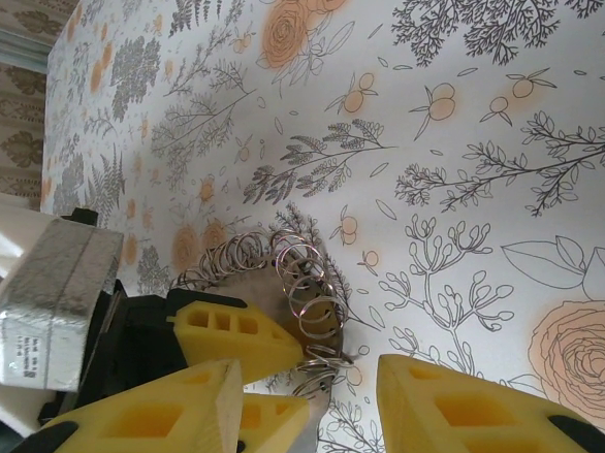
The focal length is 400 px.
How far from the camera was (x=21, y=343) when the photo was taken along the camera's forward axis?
0.397ft

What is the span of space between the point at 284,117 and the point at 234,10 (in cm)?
10.5

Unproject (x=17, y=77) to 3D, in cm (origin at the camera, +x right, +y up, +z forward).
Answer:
(-52.7, 27.4, 73.5)

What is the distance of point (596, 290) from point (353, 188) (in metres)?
0.104

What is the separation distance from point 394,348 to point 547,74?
4.66 inches

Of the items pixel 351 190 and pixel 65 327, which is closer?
pixel 65 327

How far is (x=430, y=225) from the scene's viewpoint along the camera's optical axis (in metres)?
0.163

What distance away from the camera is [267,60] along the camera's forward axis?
247 millimetres

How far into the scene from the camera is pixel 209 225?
0.285 meters

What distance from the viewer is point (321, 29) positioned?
214mm

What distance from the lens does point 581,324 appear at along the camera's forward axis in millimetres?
124

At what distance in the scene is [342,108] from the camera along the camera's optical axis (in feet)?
0.657

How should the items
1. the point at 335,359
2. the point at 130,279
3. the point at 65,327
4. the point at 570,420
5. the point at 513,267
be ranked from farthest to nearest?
the point at 130,279 > the point at 335,359 > the point at 513,267 > the point at 65,327 > the point at 570,420

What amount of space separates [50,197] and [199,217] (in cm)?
47.8

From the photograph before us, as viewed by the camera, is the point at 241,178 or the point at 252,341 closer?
the point at 252,341

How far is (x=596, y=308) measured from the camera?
12.1cm

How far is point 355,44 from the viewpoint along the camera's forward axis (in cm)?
19.6

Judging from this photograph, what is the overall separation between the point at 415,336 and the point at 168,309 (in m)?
0.112

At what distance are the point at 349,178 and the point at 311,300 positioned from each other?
0.213 ft

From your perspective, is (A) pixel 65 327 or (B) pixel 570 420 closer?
(B) pixel 570 420

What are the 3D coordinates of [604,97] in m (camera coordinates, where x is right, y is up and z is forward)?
(0.094, 0.040, 0.122)

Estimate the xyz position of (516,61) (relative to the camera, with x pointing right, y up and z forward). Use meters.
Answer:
(0.077, 0.059, 0.141)

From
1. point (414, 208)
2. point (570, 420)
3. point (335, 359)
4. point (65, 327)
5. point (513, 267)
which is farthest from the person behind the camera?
point (335, 359)
